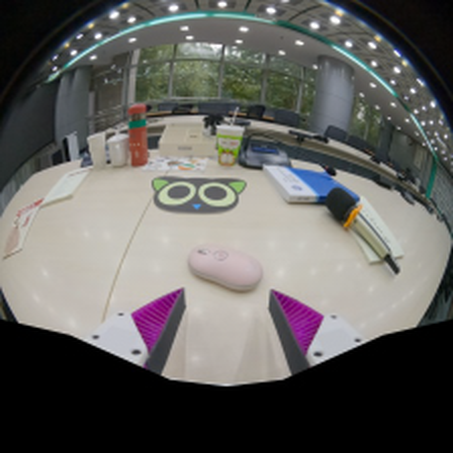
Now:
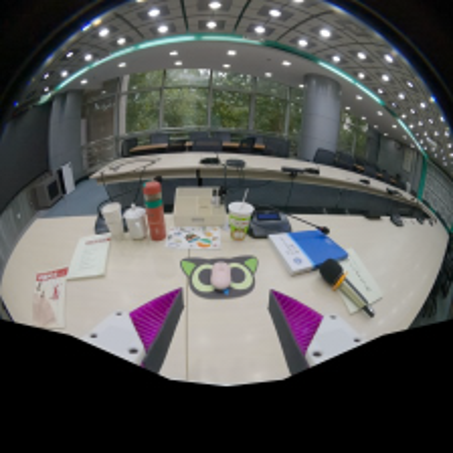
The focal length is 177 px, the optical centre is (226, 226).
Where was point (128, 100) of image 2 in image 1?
[138, 74]
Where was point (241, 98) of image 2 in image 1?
[254, 75]
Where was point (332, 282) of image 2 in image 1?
[343, 218]
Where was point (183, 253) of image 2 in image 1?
[159, 174]
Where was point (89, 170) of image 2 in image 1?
hidden
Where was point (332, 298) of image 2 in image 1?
[343, 238]
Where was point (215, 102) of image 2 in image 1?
[227, 78]
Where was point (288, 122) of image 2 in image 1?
[300, 100]
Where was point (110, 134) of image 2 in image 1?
[118, 104]
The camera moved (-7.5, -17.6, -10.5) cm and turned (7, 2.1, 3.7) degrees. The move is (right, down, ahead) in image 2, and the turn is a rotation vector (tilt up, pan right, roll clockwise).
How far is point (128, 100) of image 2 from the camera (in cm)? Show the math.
Match in image 1: (138, 74)
Lens distortion: too large to triangulate
Depth by eye ≈ 345.5 cm
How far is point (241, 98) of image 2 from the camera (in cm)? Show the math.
Match in image 1: (254, 75)
Lens distortion: too large to triangulate
Depth by eye ≈ 415.3 cm
